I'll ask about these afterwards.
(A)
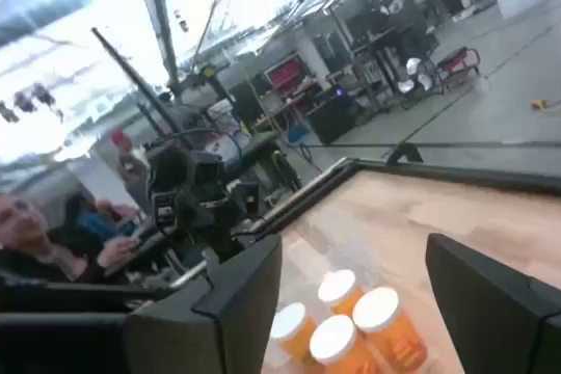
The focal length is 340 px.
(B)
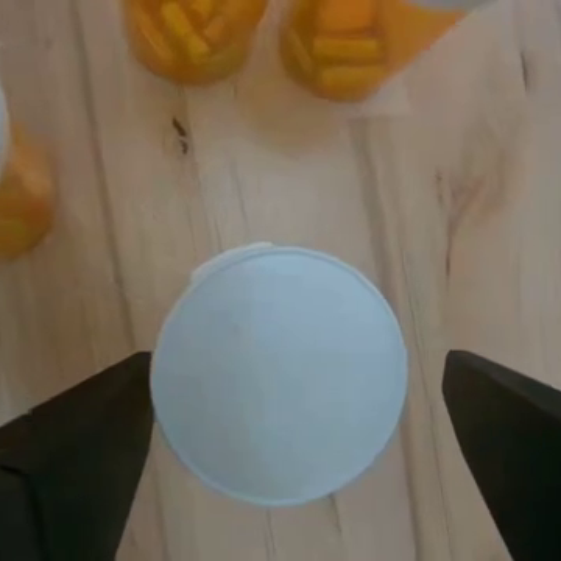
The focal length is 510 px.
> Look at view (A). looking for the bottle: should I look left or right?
right
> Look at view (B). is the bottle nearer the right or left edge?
left
